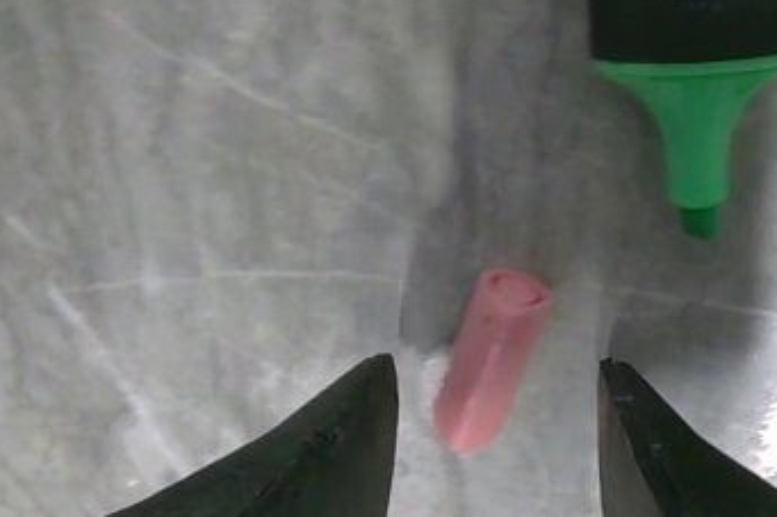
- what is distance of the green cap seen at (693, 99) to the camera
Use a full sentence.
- The depth of the green cap seen at (693, 99) is 0.113 m.
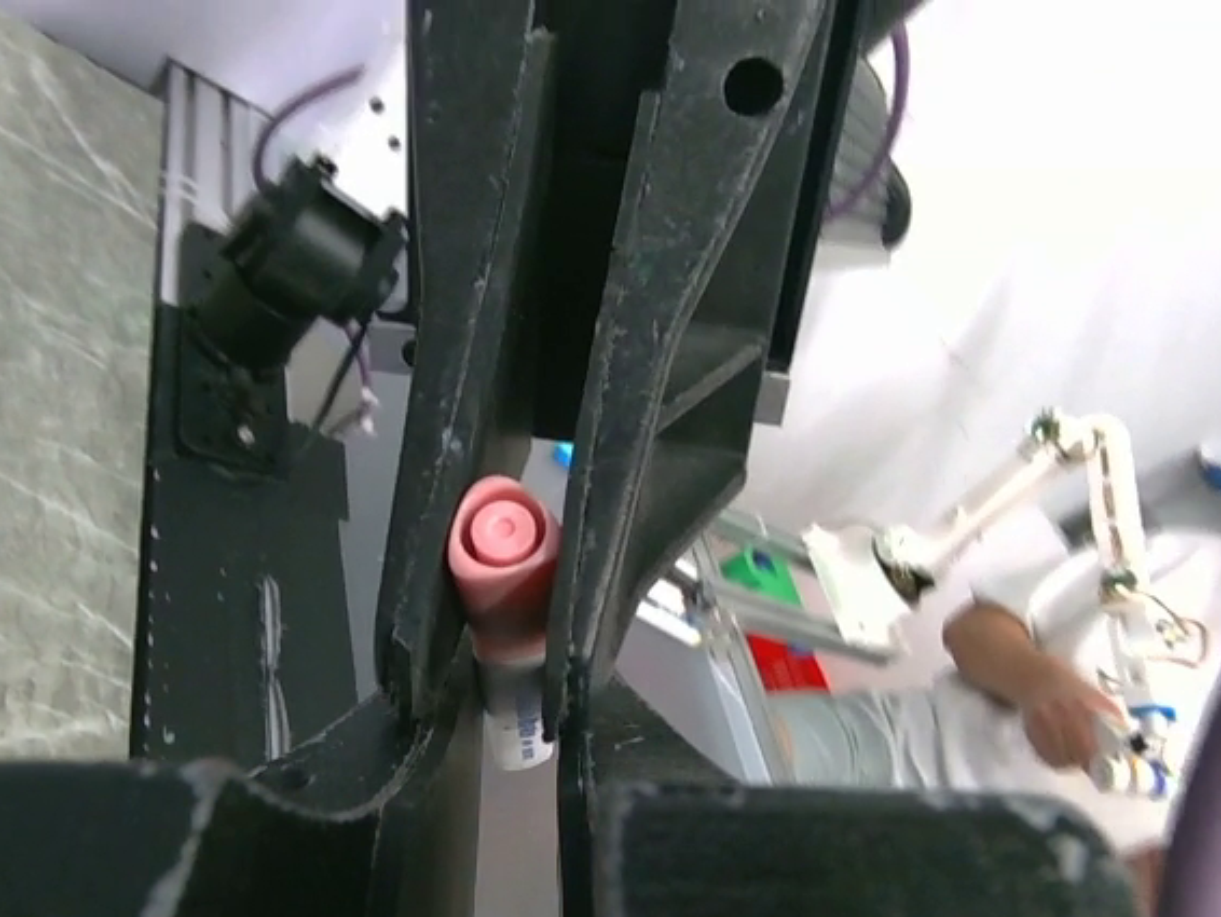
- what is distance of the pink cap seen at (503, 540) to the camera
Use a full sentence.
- The depth of the pink cap seen at (503, 540) is 0.089 m.
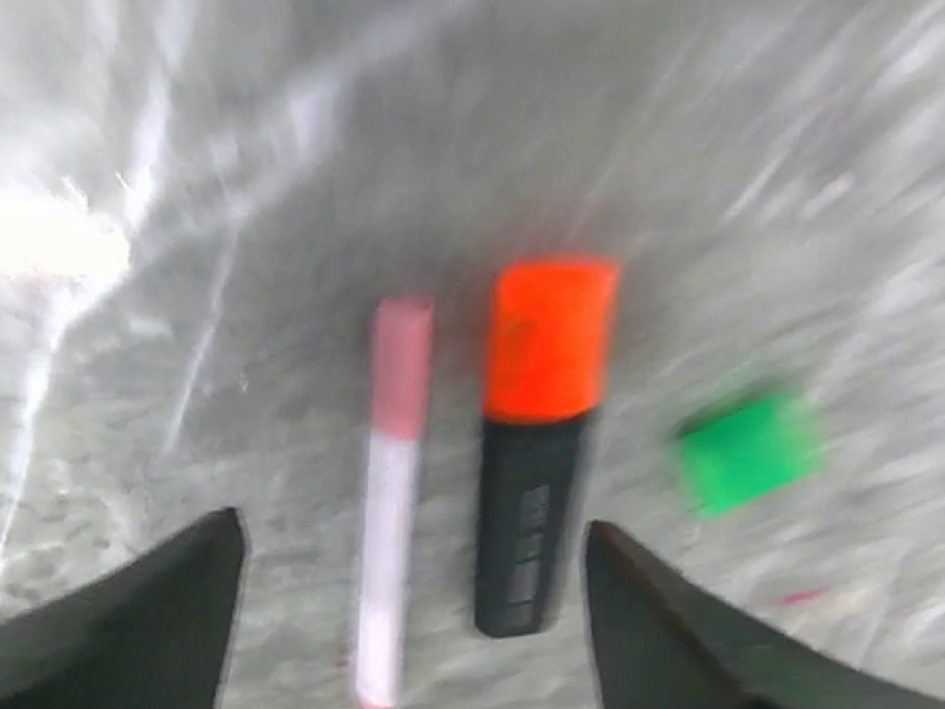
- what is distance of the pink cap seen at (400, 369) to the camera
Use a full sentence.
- The depth of the pink cap seen at (400, 369) is 0.182 m.
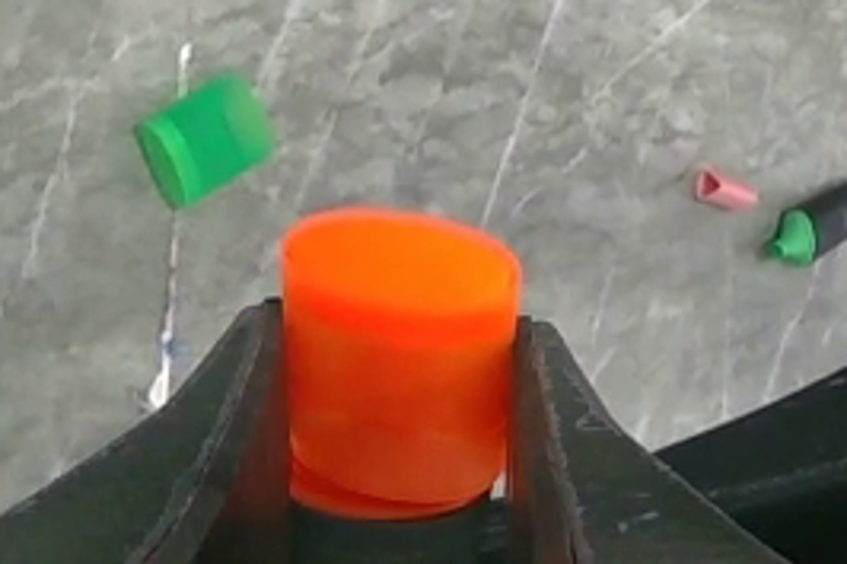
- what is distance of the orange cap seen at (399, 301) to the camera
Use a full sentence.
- The depth of the orange cap seen at (399, 301) is 0.129 m.
